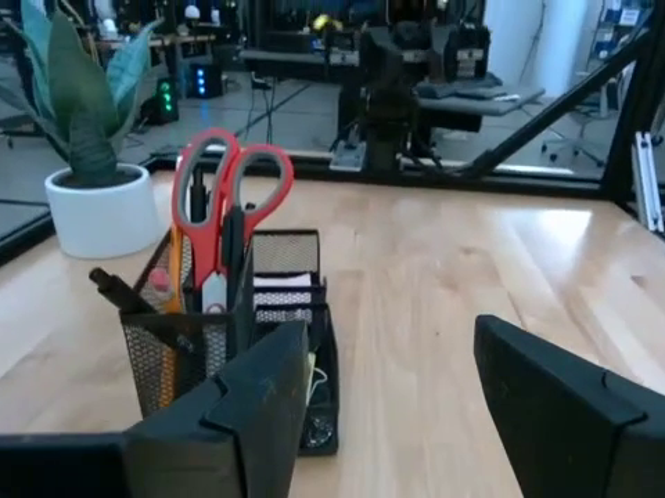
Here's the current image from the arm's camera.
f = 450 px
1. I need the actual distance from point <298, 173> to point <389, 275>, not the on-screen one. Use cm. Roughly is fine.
32 cm
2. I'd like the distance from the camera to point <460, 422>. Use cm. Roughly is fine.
28 cm
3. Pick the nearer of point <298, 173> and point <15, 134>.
point <298, 173>
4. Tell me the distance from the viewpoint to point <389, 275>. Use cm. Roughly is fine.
45 cm
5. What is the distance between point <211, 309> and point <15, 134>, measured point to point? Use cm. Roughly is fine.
486 cm
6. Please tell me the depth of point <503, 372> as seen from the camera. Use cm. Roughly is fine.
9 cm
